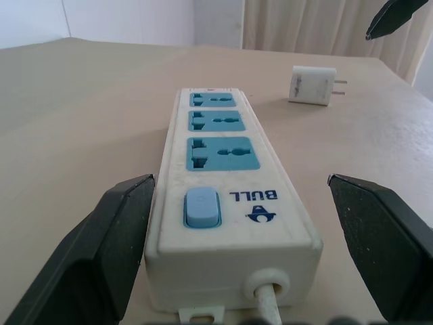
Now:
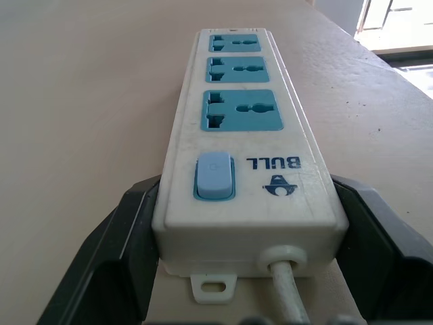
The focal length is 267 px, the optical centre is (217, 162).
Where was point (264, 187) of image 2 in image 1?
moved
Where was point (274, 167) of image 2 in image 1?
moved
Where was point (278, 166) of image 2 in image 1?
moved
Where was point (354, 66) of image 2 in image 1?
out of view
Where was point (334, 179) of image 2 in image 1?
on the gripper
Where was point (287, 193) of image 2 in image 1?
moved
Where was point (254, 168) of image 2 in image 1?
moved
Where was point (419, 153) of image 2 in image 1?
out of view
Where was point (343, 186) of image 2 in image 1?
on the gripper
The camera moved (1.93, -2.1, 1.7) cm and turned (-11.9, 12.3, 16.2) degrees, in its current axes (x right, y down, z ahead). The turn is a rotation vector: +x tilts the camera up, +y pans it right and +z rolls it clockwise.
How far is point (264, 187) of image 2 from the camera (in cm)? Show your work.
Match in image 1: it moved, so can't triangulate
Depth: about 8.2 cm
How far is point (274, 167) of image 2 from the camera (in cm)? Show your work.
Match in image 1: it moved, so can't triangulate
Depth: about 8.8 cm
